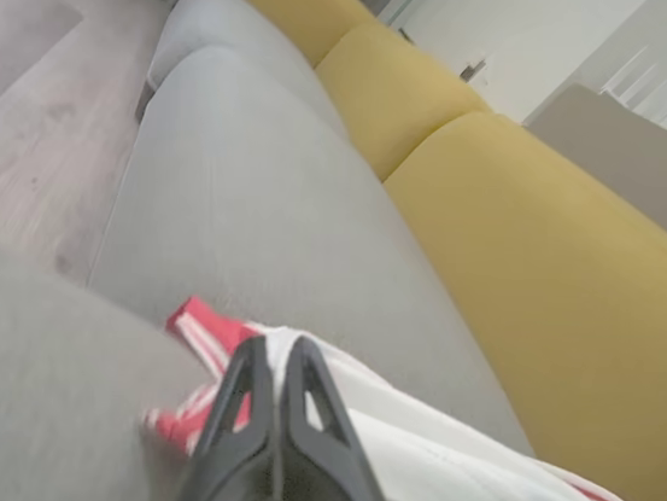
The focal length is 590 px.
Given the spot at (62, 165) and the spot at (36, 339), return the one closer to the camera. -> The spot at (36, 339)
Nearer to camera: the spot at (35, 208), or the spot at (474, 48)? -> The spot at (35, 208)
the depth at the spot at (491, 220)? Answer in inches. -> Approx. 48.2 inches
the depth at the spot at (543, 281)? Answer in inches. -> Approx. 40.4 inches
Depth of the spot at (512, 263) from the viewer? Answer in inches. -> Approx. 43.4 inches
